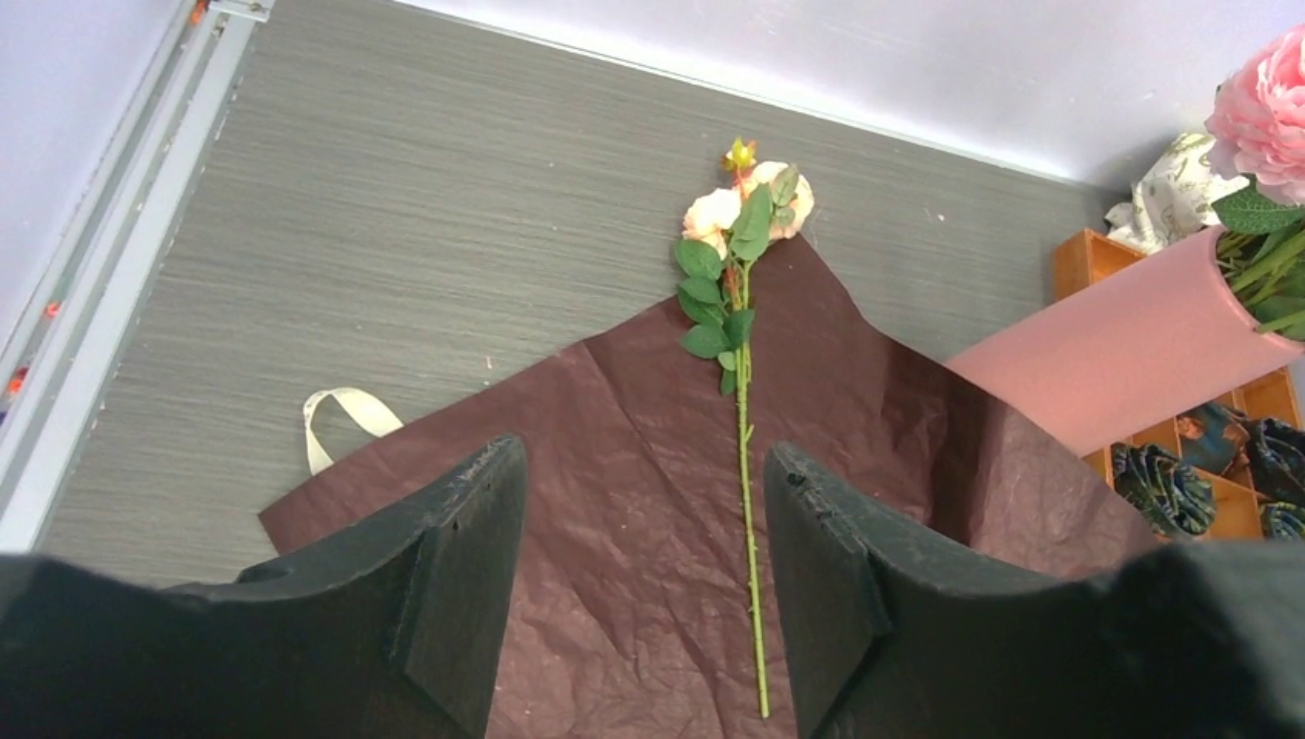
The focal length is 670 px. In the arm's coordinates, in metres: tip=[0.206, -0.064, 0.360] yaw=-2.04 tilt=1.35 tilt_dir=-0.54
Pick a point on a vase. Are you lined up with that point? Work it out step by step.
Vase: at (1144, 345)
Spot straight below the gripper: (498, 625)
Offset right in the image ~ 0.359 m
Offset up in the image ~ 0.150 m
Image right, in the arm's axes = (cos(yaw), sin(yaw)) = (cos(-2.04), sin(-2.04)) = (-0.452, -0.892)
Image up, in the arm's axes = (-sin(yaw), cos(yaw)) = (0.892, -0.452)
Move = offset right * image right + offset up * image up = 0.359 * (-0.452, -0.892) + 0.150 * (0.892, -0.452) = (-0.028, -0.388) m
New position = tip + move = (0.206, -0.064) + (-0.028, -0.388) = (0.178, -0.452) m
Length of the move = sqrt((-0.028)**2 + (-0.388)**2) = 0.389 m
Lined up (within 0.02 m)? 0.389 >= 0.02, so no
